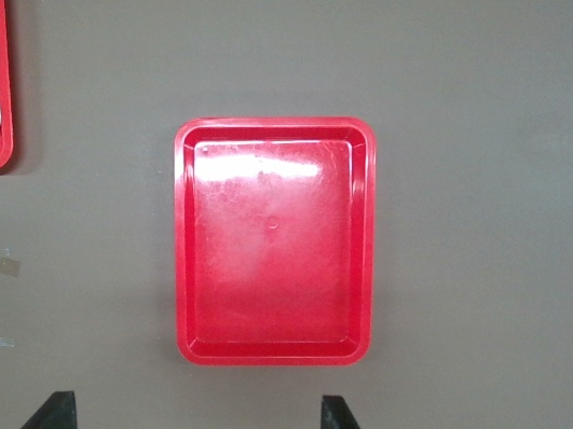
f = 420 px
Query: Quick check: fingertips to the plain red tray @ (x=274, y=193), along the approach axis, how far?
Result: Close to 426 mm.
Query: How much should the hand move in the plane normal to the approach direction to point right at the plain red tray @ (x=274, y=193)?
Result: You'd move 76 mm right and 92 mm up.
